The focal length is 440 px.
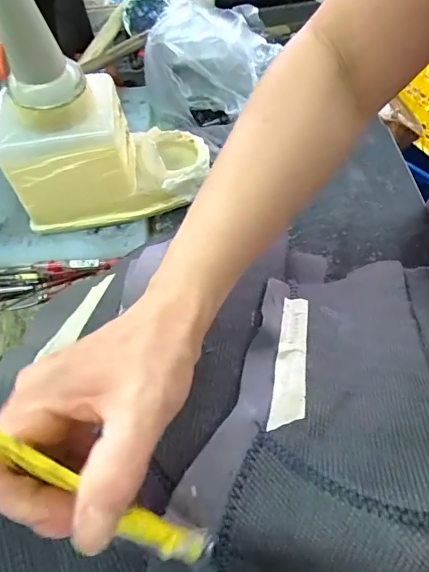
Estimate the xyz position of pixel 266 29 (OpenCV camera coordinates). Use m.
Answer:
(0.083, -0.412, 0.689)

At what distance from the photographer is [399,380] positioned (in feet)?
0.922

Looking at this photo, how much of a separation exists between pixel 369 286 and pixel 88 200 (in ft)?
0.995

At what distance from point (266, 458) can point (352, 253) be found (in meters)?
0.289

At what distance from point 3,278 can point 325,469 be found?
1.380 ft

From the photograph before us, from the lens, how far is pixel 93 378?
0.182 meters

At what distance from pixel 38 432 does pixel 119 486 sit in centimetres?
4.0

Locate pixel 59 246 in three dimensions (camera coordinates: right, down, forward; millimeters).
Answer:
(-175, -45, 505)

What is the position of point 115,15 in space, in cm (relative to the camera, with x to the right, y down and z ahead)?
(-15.4, -42.4, 68.2)

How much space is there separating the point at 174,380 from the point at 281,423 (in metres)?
0.094

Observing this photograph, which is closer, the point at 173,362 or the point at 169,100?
the point at 173,362

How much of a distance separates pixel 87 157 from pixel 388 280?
0.311 metres

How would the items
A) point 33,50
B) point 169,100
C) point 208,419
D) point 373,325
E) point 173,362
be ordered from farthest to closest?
point 169,100
point 33,50
point 373,325
point 208,419
point 173,362

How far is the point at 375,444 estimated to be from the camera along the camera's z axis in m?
0.234

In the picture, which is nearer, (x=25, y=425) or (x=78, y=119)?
(x=25, y=425)

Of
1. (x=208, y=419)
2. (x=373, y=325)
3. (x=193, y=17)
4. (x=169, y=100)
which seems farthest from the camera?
(x=169, y=100)

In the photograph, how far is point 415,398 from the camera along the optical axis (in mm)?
262

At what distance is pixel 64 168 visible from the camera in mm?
440

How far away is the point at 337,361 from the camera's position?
30.7cm

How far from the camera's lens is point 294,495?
22.3 centimetres

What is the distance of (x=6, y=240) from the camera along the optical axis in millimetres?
508

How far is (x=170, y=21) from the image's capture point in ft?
1.658

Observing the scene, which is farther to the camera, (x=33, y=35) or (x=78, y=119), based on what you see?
(x=78, y=119)
